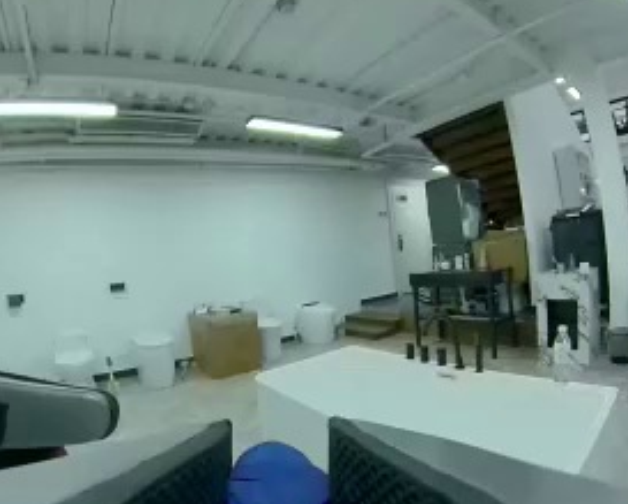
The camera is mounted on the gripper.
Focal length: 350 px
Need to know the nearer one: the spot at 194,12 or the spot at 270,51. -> The spot at 194,12
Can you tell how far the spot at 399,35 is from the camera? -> ~2.72m
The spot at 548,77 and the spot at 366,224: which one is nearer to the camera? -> The spot at 548,77
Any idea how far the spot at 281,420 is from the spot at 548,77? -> ~4.00m
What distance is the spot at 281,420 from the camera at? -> ~1.56m
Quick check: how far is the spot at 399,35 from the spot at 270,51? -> ~1.14m
